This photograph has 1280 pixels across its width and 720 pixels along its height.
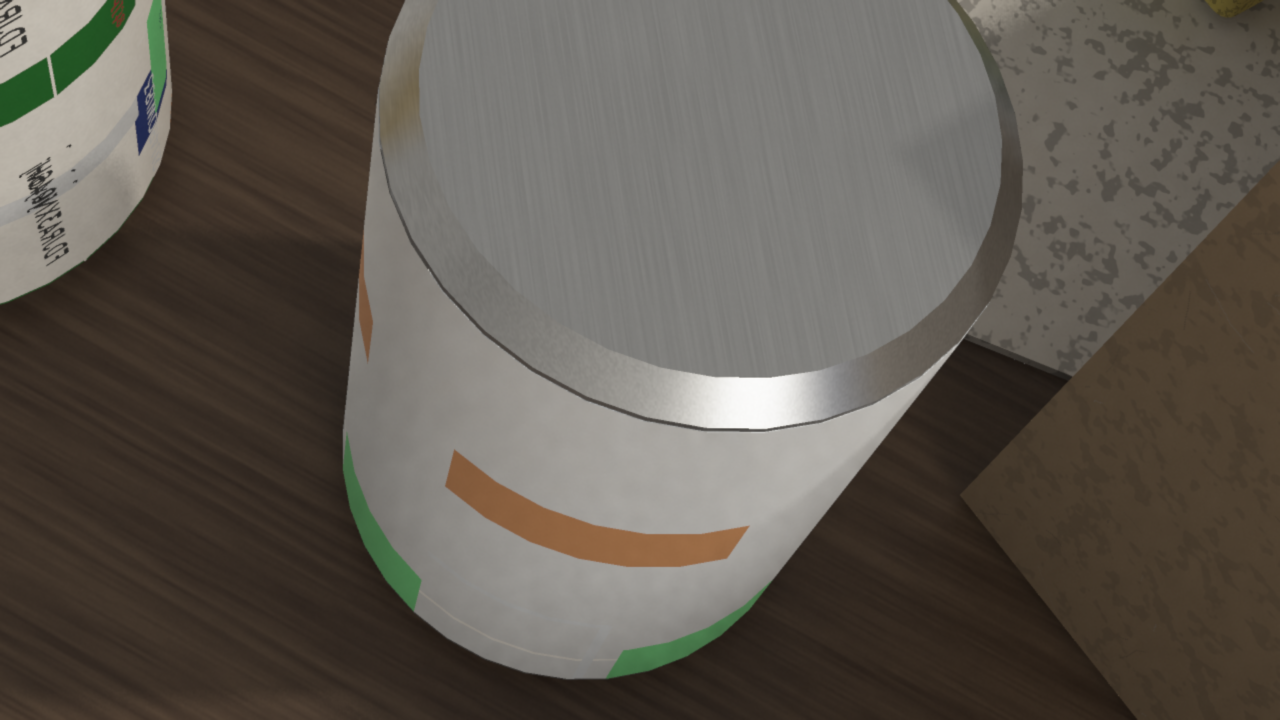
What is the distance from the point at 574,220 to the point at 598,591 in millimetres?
66

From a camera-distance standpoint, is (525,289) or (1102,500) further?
(1102,500)

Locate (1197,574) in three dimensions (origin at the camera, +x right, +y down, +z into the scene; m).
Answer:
(0.080, 0.031, 0.272)

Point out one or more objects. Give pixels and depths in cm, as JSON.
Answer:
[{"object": "can", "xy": [653, 300], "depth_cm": 19.9}]

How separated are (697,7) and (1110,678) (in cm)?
14.7

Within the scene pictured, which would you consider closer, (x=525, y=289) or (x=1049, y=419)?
(x=525, y=289)

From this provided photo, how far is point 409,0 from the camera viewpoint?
213mm

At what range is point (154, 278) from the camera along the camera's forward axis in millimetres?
309

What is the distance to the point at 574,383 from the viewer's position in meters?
0.197

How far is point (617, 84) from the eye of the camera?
0.209 m

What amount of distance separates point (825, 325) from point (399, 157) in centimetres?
4.9

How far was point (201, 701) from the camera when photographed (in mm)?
282

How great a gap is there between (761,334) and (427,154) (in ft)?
0.132

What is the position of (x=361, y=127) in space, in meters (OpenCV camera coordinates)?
(-0.048, -0.040, 0.327)

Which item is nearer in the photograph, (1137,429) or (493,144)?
(493,144)

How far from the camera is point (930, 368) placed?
20.7 cm

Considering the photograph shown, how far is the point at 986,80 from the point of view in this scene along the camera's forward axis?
0.218 m

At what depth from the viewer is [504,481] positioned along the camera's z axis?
226 mm
